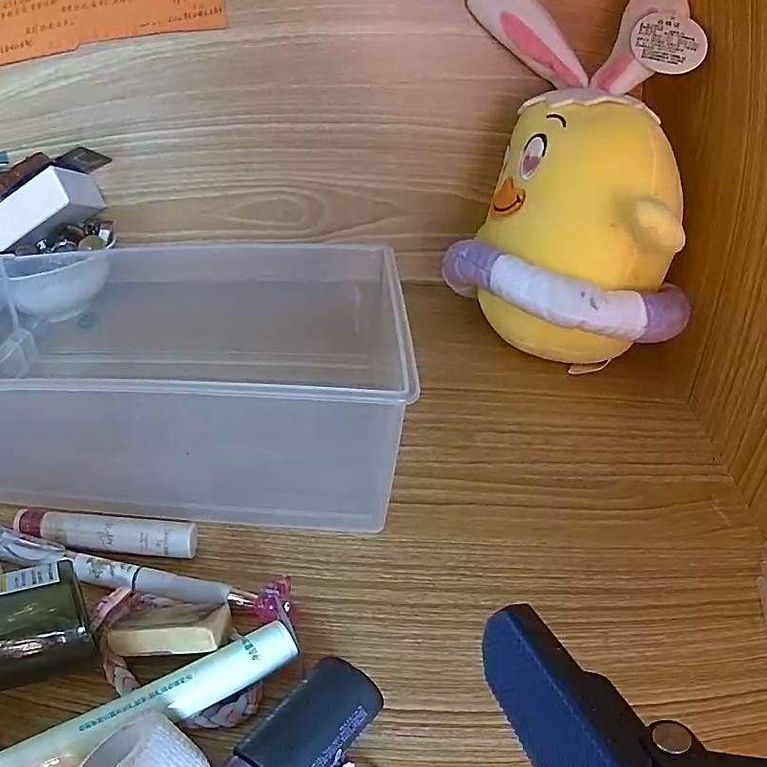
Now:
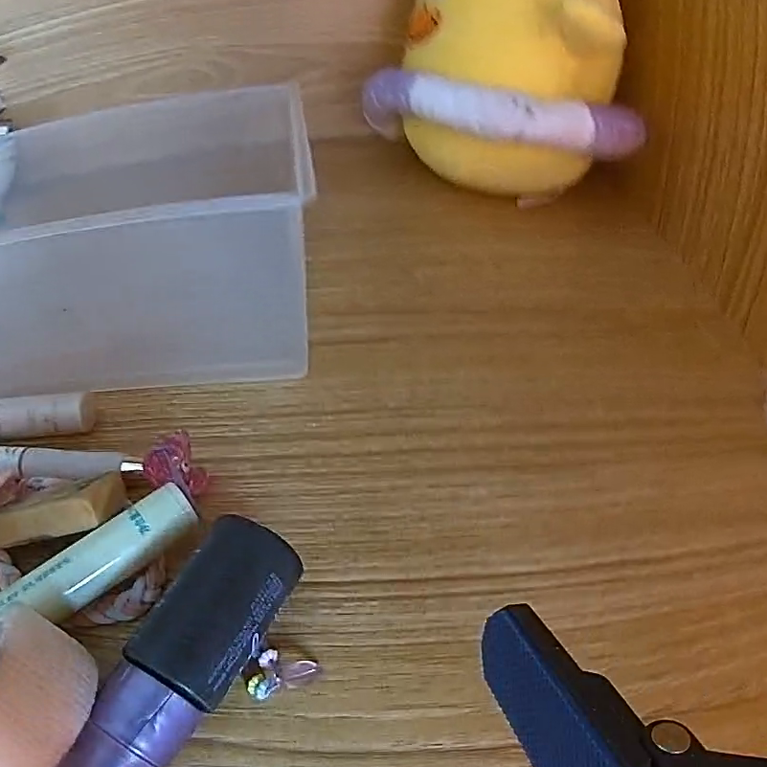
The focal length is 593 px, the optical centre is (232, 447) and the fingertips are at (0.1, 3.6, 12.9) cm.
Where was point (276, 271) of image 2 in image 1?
[373, 450]
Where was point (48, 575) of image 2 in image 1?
[172, 688]
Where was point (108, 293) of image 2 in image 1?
[229, 445]
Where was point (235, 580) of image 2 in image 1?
[330, 707]
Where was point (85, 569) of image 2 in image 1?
[203, 685]
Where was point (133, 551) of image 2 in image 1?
[248, 675]
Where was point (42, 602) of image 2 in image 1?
[164, 708]
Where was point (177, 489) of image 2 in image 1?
[284, 628]
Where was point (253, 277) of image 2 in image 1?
[356, 452]
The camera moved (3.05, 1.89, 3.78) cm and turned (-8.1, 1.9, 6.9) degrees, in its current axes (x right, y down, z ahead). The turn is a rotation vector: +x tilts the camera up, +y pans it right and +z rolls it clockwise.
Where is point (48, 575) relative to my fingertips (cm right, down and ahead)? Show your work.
Same point in image 1: (172, 688)
Lens distortion: significant, but it mostly cancels in the depth
With the camera's turn undone = (172, 688) rotated by (8.1, -1.9, -6.9) degrees = (179, 602)
Parallax in x = 179 - 48 = 131 px
Pixels from centre = 179 - 232 = -53 px
Depth = (focal length * move right - pixels from centre * move ahead) / parallax = (593 * 3.05 - (-53) * 3.78) / 131 = (1808.65 - (-200.34)) / 131 = 2008.99 / 131 = 15.3 cm
Right of the camera ~ -5.0 cm
Down from the camera ~ 3.5 cm
From the fingertips = (right, down, depth) - fingertips = (-5.0, 3.5, 15.3) - (0.1, 3.6, 12.9) = (-5.1, -0.1, 2.4) cm
If I closed now, would that point be between the fingertips? no
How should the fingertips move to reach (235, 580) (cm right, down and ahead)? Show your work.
Same point in image 1: (330, 707)
Lens distortion: too large to triangulate
Depth by eye ~ 13.3 cm
Right of the camera = (x - centre x) * depth / focal length = (235 - 232) * 13.3 / 593 = 0.1 cm
Down from the camera = (y - centre y) * depth / focal length = (580 - 447) * 13.3 / 593 = 3.0 cm
From the fingertips = (right, down, depth) - fingertips = (0.1, 3.0, 13.3) - (0.1, 3.6, 12.9) = (0.0, -0.6, 0.4) cm
If I closed now, would that point be between the fingertips? maybe
